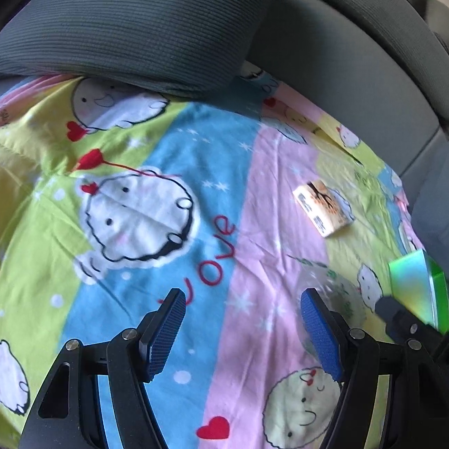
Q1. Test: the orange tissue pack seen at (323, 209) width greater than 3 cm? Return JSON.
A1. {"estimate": true}

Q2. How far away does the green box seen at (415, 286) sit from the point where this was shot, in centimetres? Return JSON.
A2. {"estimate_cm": 23.5}

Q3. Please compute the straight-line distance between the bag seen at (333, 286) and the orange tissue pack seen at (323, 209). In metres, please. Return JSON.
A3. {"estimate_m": 0.093}

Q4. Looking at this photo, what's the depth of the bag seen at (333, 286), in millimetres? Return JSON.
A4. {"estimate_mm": 221}

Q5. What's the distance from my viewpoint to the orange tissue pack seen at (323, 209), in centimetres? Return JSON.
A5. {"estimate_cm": 24.5}

